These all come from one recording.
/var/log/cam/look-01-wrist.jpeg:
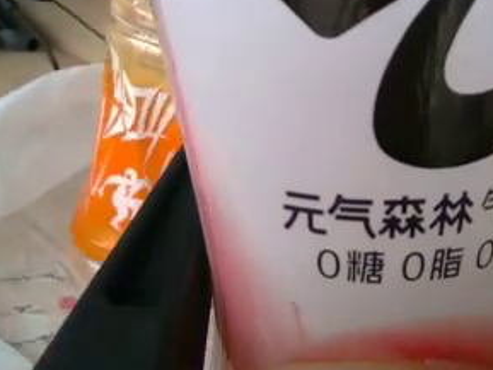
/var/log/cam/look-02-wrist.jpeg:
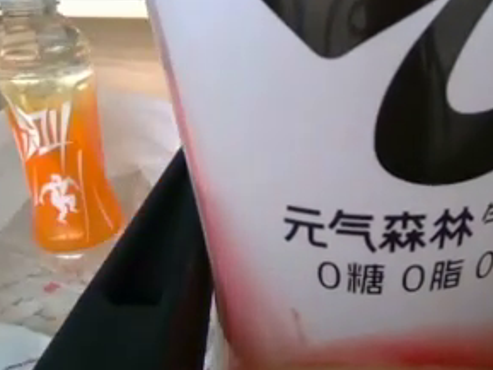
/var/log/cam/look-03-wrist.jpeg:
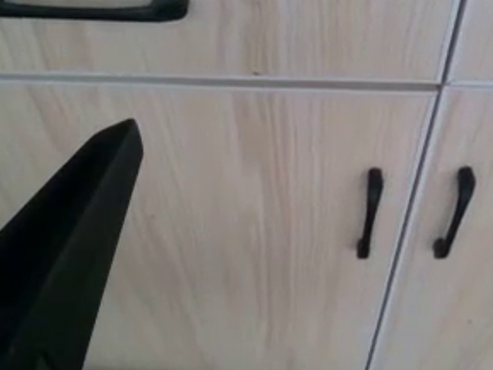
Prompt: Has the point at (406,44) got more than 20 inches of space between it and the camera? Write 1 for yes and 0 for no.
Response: 0

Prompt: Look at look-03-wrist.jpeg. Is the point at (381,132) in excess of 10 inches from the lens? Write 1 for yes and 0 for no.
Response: 1

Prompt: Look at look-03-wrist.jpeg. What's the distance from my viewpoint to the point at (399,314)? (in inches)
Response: 30.2

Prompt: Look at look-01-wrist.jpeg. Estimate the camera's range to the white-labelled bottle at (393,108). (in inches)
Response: 2.3

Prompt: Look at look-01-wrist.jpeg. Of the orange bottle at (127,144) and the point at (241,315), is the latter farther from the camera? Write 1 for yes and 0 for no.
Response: 0

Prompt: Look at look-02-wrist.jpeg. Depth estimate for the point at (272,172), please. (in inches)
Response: 2.6

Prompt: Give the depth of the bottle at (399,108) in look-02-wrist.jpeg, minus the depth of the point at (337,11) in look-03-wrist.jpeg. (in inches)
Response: -10.8

